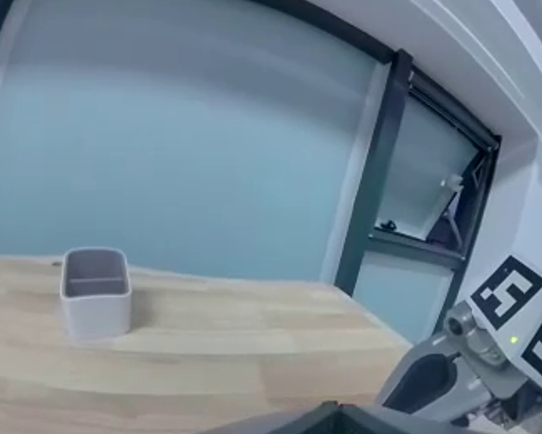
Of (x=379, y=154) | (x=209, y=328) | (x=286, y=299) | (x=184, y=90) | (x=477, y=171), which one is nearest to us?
(x=209, y=328)

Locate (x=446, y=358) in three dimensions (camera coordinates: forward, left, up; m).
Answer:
(0.162, -0.153, -0.121)

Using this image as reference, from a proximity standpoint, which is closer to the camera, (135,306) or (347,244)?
(135,306)

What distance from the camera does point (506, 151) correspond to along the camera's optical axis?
126.1 cm

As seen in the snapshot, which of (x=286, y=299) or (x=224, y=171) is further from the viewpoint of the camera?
(x=224, y=171)

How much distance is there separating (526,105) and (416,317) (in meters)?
1.542

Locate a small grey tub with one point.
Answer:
(95, 292)

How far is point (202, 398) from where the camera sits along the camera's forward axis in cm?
22.7

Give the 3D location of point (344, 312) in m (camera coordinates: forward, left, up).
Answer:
(0.539, -0.167, -0.222)

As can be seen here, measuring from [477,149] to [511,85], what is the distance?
1.892 ft

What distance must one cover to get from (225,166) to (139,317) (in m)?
0.753

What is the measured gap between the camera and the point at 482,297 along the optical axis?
0.148 metres

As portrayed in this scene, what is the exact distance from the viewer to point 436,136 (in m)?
1.354

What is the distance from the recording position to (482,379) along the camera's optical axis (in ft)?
0.383

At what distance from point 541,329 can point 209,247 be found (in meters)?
1.059

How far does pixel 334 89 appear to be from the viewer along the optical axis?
3.652 feet

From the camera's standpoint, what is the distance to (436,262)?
1348 millimetres

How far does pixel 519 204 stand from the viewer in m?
1.096
